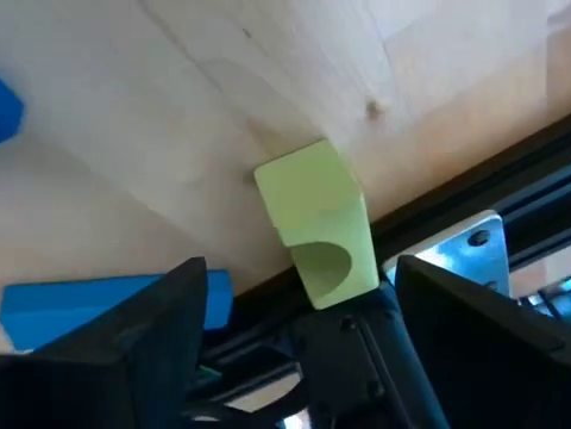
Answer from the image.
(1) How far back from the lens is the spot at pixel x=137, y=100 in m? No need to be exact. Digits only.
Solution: 0.10
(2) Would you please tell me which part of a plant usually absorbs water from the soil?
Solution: A plant usually absorbs water from the soil through its roots.
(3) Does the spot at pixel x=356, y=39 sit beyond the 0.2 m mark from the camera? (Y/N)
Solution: N.
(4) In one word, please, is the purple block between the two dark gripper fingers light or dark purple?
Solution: Green
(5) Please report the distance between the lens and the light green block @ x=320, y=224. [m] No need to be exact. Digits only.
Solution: 0.11
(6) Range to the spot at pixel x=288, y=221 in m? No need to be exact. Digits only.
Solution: 0.11
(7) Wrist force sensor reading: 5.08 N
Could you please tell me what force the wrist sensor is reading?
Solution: The wrist force sensor is reading 5.08 N.
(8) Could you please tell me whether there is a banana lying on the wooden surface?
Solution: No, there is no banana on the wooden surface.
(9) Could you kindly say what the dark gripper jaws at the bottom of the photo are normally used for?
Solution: Grasping and holding objects
